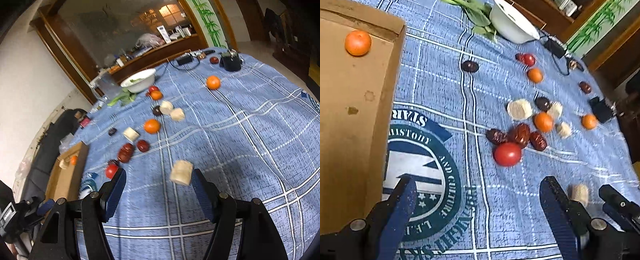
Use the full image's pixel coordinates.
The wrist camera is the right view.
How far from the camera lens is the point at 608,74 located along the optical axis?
4.185m

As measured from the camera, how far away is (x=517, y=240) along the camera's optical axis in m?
0.216

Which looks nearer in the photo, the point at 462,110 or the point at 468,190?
the point at 468,190

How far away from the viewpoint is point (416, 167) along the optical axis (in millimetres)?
205

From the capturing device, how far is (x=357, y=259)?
57mm

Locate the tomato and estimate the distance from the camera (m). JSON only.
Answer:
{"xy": [507, 154], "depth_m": 0.255}

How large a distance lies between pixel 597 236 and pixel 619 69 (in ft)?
16.915

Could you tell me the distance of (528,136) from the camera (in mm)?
303

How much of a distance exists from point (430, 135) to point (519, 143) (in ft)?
0.384

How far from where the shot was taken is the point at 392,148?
203 millimetres

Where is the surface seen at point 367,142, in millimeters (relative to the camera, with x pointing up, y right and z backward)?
(-13, -104, -188)

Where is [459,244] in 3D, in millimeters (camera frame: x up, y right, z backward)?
(-106, -18, -185)

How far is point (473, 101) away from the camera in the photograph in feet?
0.996

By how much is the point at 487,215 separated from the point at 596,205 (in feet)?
0.759

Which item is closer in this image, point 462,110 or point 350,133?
point 350,133

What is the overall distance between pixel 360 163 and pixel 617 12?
139.4cm

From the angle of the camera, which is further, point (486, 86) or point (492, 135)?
point (486, 86)

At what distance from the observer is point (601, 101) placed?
0.552 m
